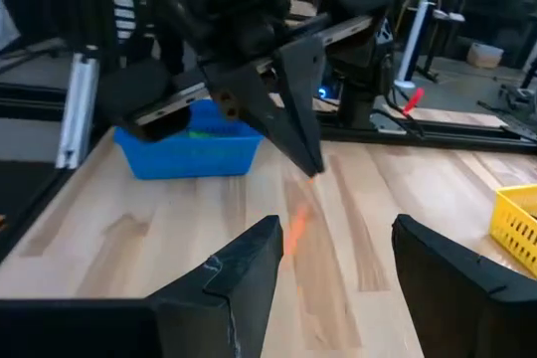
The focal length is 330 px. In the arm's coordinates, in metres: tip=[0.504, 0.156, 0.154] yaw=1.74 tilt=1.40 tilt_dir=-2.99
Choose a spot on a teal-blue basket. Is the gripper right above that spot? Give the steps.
Teal-blue basket: pixel (181, 157)
Spot straight below the gripper: below the image
Error right in the image ~ -0.141 m
Error up in the image ~ 0.231 m
Image right, in the arm's axes = (cos(yaw), sin(yaw)) = (cos(1.74), sin(1.74)) = (-0.168, 0.986)
Image up, in the arm's axes = (-sin(yaw), cos(yaw)) = (-0.986, -0.168)
Move = error right * image right + error up * image up = -0.141 * (-0.168, 0.986) + 0.231 * (-0.986, -0.168) = (-0.204, -0.178) m
New position = tip + move = (0.504, 0.156) + (-0.204, -0.178) = (0.300, -0.022) m
Distance to move = sqrt((-0.204)**2 + (-0.178)**2) = 0.271 m
Lined up (within 0.02 m)? 0.271 >= 0.02, so no
